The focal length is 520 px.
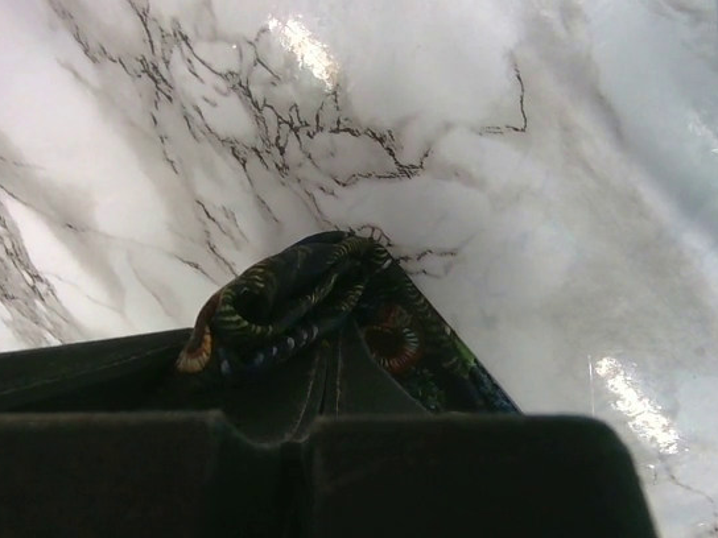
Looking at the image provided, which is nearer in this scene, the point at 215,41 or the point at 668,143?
the point at 668,143

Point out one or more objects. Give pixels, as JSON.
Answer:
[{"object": "tie", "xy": [283, 299]}]

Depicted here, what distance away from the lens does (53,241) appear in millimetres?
191

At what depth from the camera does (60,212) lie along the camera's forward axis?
184 millimetres

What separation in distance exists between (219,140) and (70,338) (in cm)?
11.7

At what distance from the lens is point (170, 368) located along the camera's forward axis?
8.7 cm

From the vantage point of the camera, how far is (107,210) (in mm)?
175

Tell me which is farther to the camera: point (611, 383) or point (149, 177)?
point (149, 177)

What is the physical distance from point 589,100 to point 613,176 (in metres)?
0.018

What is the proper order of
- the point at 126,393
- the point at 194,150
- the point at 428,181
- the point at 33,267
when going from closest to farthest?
the point at 126,393 → the point at 428,181 → the point at 194,150 → the point at 33,267

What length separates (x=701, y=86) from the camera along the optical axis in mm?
104

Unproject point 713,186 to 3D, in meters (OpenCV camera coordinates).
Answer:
(0.076, -0.018, 0.110)

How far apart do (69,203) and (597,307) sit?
0.173 m

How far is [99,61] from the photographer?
6.04 inches

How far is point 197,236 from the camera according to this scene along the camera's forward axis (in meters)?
0.166

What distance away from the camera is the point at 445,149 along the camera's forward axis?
0.127 meters

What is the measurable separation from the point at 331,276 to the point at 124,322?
0.107 metres

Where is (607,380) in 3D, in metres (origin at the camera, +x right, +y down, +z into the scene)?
(0.065, 0.029, 0.135)
